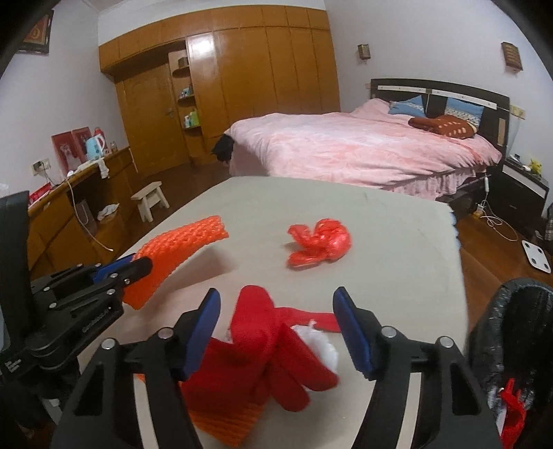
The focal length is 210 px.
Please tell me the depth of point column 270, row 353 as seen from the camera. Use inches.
5.7
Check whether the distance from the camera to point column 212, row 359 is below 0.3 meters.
Yes.
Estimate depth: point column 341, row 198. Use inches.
15.9
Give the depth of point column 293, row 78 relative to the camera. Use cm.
263.5
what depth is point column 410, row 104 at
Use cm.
163.0
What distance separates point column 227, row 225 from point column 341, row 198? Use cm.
22.7
